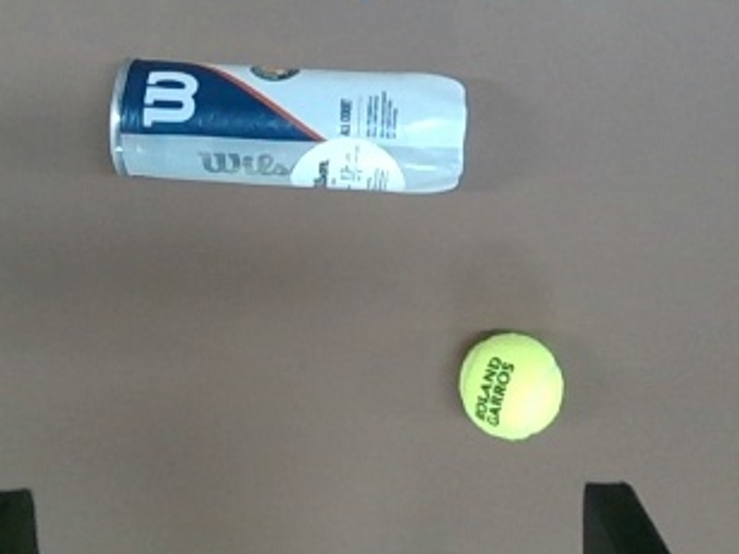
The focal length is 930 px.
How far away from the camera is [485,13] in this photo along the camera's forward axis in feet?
1.927

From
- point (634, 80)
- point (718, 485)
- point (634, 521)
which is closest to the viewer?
point (634, 521)

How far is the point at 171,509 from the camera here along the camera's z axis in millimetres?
707

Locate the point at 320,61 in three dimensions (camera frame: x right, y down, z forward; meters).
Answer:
(-0.032, -0.142, 0.600)

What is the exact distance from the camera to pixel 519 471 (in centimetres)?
69.1

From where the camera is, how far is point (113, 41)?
598mm

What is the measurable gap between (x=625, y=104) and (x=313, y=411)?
0.305 m

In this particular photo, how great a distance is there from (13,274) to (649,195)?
1.446 ft

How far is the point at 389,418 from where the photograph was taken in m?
0.680

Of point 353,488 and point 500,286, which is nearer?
point 500,286

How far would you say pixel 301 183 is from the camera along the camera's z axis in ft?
1.857

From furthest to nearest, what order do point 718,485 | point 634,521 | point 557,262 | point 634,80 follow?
point 718,485 → point 557,262 → point 634,80 → point 634,521

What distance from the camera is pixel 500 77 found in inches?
23.64

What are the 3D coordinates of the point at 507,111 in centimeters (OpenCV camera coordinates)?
(9.2, -11.0, 60.7)

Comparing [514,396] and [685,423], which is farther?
[685,423]

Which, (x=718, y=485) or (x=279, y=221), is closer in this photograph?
(x=279, y=221)

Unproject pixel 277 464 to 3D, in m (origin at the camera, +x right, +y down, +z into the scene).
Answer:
(-0.067, 0.133, 0.693)

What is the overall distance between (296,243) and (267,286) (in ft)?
0.122

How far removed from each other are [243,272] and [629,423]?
0.294 m

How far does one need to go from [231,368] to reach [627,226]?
0.292 metres

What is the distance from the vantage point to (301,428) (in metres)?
0.684

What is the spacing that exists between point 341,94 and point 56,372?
0.300 meters

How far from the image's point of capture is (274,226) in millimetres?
637
